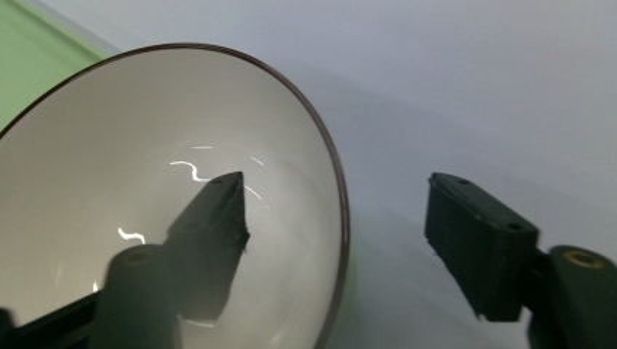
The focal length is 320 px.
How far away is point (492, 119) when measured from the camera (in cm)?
13.9

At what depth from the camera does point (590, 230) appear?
4.58 inches

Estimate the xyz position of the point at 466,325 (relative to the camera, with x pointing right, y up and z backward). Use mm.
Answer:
(57, -54, -113)

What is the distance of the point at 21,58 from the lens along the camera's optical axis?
0.21 metres

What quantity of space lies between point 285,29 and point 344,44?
0.04m

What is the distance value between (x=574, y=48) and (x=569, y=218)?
0.268ft

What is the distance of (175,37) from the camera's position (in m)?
0.20

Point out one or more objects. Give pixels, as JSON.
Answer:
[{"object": "bowl", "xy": [109, 181]}]

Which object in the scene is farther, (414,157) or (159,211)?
(414,157)

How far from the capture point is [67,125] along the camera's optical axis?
88 mm

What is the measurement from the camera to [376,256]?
5.00 inches

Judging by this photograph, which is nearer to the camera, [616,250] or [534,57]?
[616,250]

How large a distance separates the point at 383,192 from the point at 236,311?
3.07 inches

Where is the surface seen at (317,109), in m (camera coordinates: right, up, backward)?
(0.005, 0.032, -0.157)

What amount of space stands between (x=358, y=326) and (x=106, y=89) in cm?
11.5

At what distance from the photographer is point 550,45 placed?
0.15 metres

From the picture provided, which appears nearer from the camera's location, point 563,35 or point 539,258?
point 539,258

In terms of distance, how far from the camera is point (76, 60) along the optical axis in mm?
198
